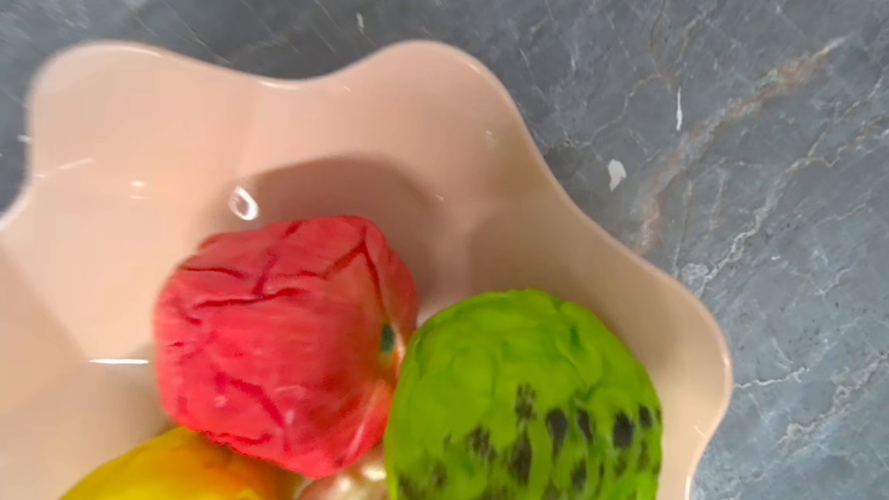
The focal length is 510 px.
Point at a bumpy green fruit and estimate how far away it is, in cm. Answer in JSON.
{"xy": [522, 446], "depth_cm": 11.1}
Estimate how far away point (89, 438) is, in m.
0.177
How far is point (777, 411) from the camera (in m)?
0.205
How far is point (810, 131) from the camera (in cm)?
20.3
